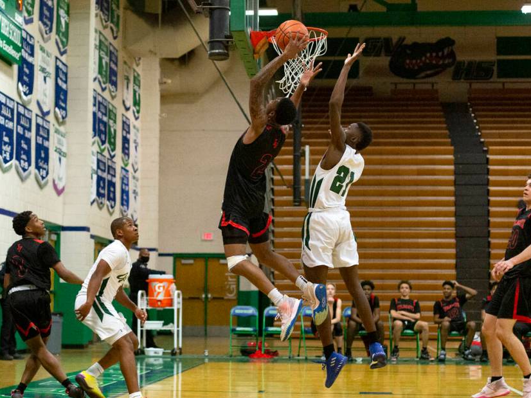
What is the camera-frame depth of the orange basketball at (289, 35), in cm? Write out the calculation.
Edge pixels: (275, 43), (306, 26)
Physical size across the view ≈ 30.5 cm
Size in pixels = √((306 - 275)² + (43 - 26)²) = 35 px
Focal length ≈ 730 px
Distance from the camera = focal length · physical size / size in pixels = 730 · 30.5 / 35 = 636.1 cm
